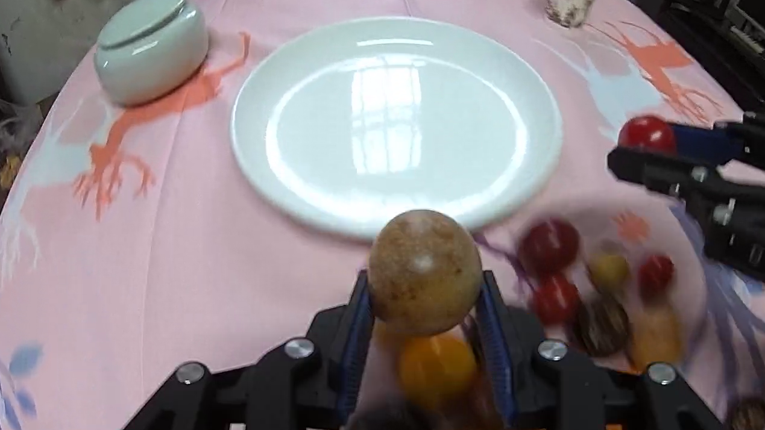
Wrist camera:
Operator: Jaw opening for the yellow-brown round fruit @ (x=422, y=263) (millimetres)?
Robot: 34
Operator: The white oval plate @ (x=365, y=121) or the yellow-brown round fruit @ (x=422, y=263): which one is nearer the camera?
Robot: yellow-brown round fruit
Operator: distance the white oval plate @ (x=365, y=121) and the yellow-brown round fruit @ (x=422, y=263)
Answer in millimetres.
Robot: 209
Operator: Compute the depth of the red cherry tomato @ (x=650, y=132) in camera coordinates. Answer in millimetres.
Robot: 147
